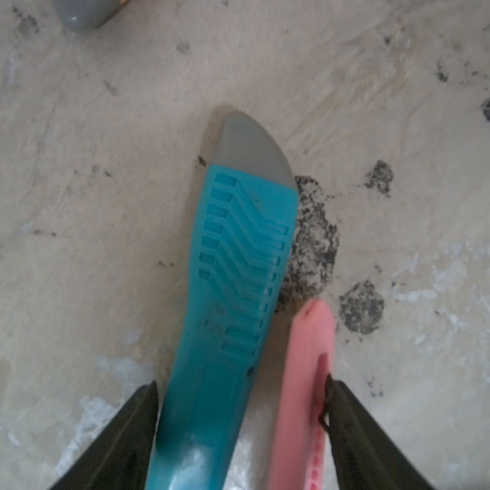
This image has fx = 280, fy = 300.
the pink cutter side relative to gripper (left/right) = Right
